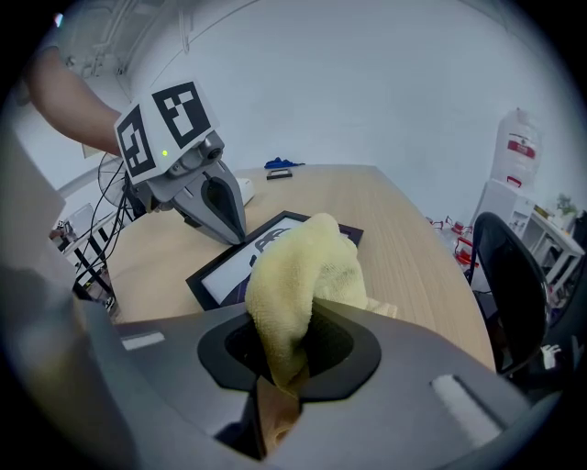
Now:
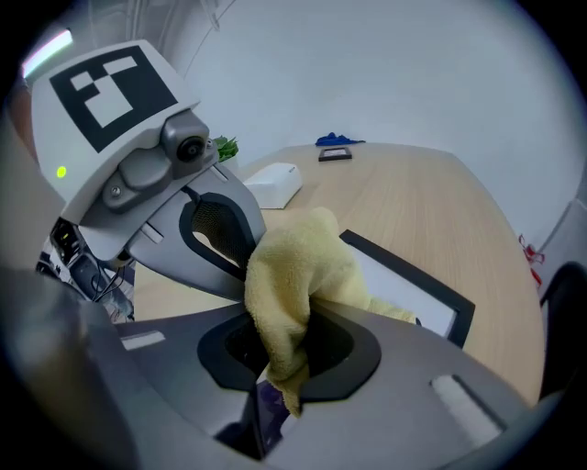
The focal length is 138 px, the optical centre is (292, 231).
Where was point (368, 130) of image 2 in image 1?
[307, 155]
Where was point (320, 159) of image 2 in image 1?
[268, 177]
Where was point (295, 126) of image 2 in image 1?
[247, 151]
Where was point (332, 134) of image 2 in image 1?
[278, 158]
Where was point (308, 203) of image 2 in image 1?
[260, 204]
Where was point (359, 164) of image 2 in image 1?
[298, 180]
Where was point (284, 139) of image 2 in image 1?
[237, 162]
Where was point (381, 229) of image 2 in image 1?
[306, 211]
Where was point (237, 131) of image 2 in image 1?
hidden
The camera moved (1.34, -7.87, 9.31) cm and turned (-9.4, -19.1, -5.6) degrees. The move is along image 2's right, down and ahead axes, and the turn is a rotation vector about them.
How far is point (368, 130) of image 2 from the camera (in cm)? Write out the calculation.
Same point in image 1: (307, 155)
Lens distortion: too large to triangulate
Depth by eye ~ 56.1 cm
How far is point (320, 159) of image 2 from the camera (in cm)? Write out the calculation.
Same point in image 1: (268, 177)
Lens distortion: too large to triangulate
Depth by eye ~ 44.0 cm
